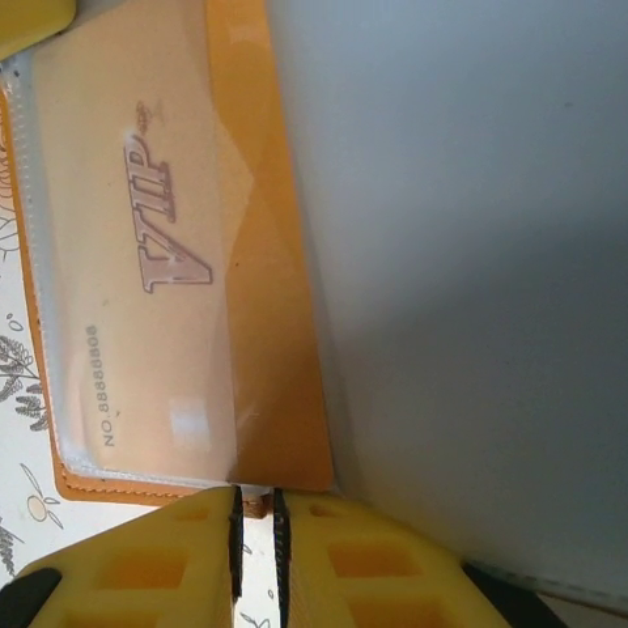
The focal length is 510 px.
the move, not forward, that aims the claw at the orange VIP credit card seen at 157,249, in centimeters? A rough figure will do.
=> Left by 2 cm and up by 4 cm
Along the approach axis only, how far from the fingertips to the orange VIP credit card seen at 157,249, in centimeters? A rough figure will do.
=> Around 3 cm
